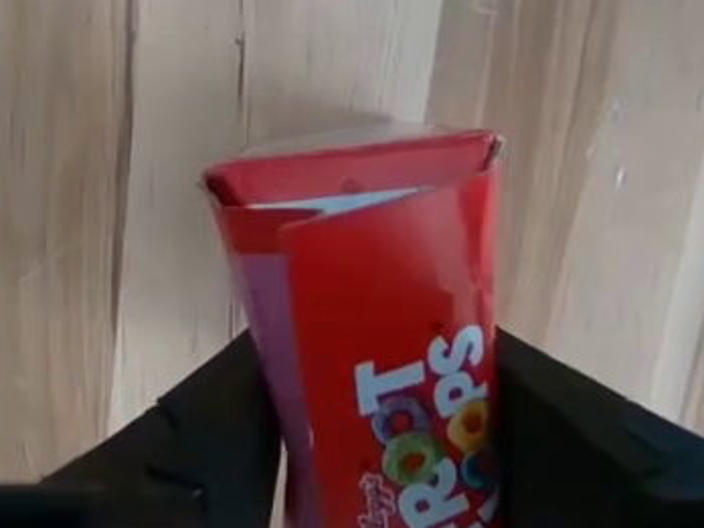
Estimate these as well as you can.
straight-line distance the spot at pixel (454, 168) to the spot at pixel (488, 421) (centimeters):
3.2
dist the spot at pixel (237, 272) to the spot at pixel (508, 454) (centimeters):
4.2
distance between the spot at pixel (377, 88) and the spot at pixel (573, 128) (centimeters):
6.2
